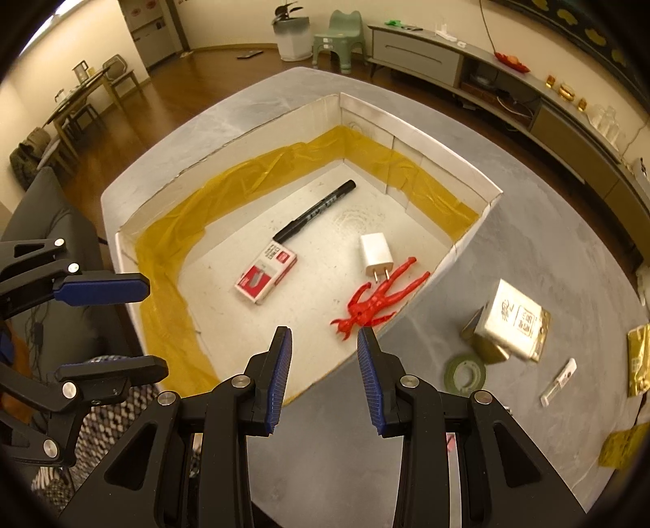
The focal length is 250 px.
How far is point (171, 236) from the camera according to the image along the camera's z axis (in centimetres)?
24.8

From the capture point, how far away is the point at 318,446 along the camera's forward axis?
0.667ft

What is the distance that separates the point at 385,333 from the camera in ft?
0.81

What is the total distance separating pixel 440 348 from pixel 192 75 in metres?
3.47

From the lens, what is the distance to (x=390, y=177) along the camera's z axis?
28.9cm

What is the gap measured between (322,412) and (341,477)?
0.08 meters

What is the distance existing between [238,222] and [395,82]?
176.2 cm

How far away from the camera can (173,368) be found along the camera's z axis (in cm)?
15.7

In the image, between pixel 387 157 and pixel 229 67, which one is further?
pixel 229 67

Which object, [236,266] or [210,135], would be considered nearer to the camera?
[236,266]

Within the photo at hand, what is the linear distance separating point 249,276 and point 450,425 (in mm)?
245

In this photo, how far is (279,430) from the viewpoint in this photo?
0.700 feet

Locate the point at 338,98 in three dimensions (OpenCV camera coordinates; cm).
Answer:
(2.1, -20.9, 25.6)

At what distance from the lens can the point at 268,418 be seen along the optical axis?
6.7 centimetres

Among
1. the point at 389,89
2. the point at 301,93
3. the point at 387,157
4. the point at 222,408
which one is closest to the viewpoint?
the point at 222,408

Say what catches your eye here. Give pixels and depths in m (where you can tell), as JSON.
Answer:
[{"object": "white packet", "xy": [514, 321], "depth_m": 0.167}, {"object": "green tape roll", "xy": [466, 373], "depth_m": 0.216}, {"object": "small white stick", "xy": [560, 382]}]

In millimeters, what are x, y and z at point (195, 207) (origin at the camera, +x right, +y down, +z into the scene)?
(-140, -68, 247)

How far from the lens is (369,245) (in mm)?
267
